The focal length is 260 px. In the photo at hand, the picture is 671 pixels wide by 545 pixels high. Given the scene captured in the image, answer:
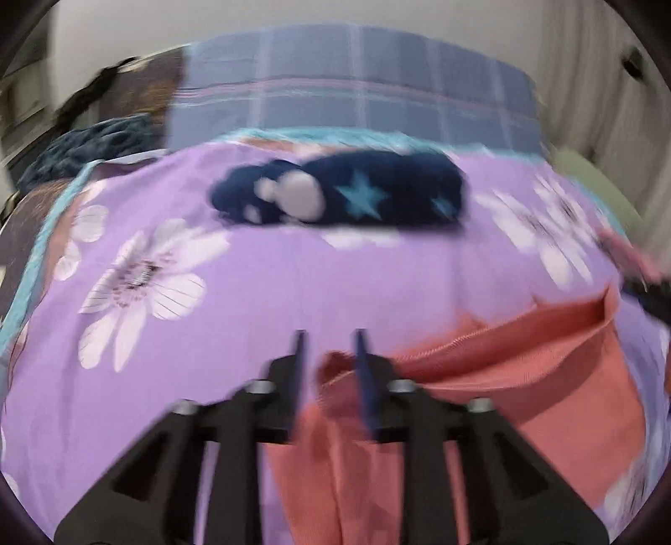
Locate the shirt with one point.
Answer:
(524,377)

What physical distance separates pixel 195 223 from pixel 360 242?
0.853 ft

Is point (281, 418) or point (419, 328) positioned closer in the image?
point (281, 418)

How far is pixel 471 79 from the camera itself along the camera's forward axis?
0.701 m

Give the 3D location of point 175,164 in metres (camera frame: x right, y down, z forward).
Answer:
(-0.315, -0.217, 0.413)

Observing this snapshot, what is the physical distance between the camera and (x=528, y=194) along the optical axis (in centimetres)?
46.1

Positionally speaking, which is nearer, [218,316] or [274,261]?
[218,316]

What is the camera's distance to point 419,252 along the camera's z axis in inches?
10.57

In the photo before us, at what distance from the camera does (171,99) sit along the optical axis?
21.64 inches

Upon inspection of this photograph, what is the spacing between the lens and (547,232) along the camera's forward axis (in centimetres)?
32.0

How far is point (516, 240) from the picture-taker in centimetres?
28.7

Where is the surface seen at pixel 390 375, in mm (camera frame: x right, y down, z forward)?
(21, 38, 88)

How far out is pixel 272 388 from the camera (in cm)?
7.9

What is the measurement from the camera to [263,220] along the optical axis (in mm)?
347

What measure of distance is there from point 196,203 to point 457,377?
0.430 metres

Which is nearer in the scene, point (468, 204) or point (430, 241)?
point (430, 241)

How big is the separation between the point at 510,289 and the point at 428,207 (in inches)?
5.16

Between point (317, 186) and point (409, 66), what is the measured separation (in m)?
0.777
